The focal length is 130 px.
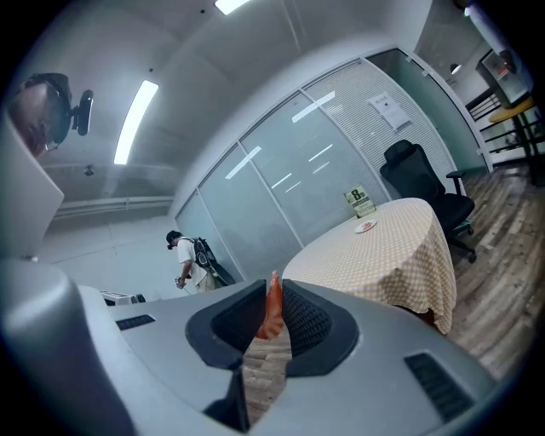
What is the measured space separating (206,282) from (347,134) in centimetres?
248.3

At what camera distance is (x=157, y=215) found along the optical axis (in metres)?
2.335

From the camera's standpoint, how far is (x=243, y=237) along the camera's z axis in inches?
70.11

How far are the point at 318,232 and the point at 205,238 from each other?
1.848 meters

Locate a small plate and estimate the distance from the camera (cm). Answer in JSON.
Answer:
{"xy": [366, 226], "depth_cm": 69.1}

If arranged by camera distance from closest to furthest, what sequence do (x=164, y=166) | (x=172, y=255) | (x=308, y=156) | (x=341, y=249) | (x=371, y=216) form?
(x=341, y=249)
(x=371, y=216)
(x=308, y=156)
(x=164, y=166)
(x=172, y=255)

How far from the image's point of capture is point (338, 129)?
1162mm

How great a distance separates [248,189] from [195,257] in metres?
1.168

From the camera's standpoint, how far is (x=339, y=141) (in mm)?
1185

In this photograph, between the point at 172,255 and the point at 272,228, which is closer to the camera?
the point at 272,228

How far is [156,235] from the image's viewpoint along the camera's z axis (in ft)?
6.898

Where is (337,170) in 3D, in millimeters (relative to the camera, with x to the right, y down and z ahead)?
(684, -498, 1239)

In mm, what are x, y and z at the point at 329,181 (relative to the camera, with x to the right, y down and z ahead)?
(599, -384, 1287)

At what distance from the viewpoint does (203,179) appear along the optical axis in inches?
76.65

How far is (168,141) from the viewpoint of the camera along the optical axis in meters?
1.757

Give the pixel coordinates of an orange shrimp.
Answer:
(273, 308)

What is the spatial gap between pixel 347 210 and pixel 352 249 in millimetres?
821

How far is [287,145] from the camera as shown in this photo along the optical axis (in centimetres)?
140.2

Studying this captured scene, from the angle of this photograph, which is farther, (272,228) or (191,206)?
(191,206)
